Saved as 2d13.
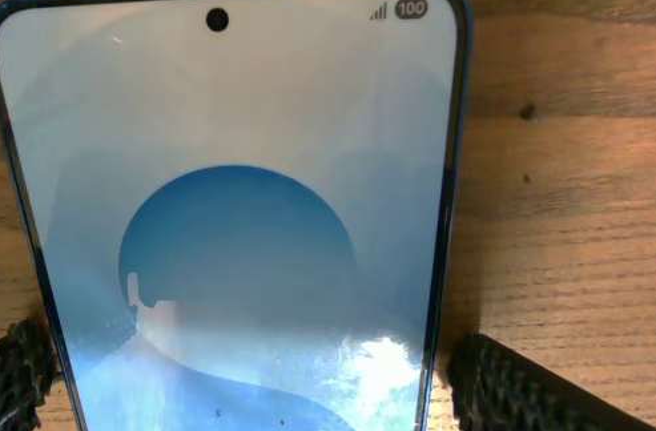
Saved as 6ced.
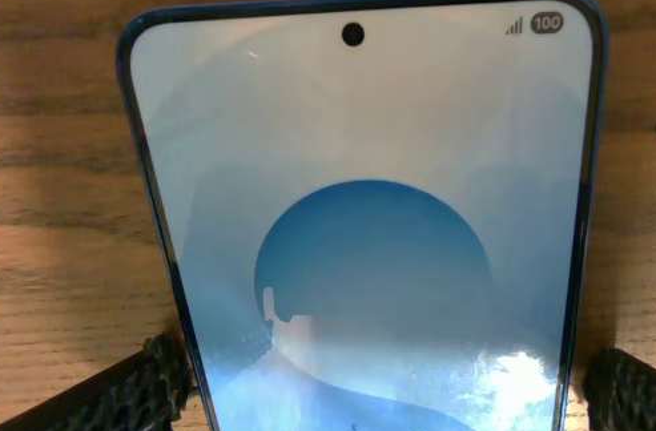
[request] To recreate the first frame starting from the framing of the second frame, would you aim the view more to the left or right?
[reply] right
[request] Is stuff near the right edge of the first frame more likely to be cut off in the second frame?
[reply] yes
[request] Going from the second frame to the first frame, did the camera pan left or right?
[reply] right
